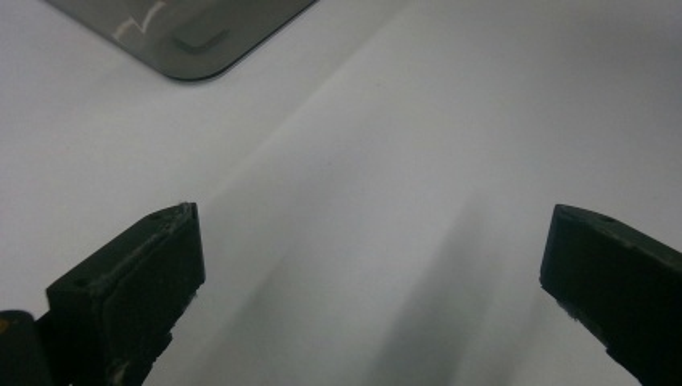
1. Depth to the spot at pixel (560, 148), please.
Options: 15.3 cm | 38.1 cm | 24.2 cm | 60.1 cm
15.3 cm
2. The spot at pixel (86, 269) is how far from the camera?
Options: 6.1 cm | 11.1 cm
6.1 cm
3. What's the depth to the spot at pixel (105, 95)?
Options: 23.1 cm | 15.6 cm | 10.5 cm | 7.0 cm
15.6 cm
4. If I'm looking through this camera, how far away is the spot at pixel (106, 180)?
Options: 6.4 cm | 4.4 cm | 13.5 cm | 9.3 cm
13.5 cm
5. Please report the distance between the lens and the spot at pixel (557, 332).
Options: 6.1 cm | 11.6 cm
11.6 cm
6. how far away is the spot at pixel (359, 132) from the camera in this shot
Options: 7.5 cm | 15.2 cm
15.2 cm
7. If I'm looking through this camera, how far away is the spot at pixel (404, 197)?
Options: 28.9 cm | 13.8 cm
13.8 cm
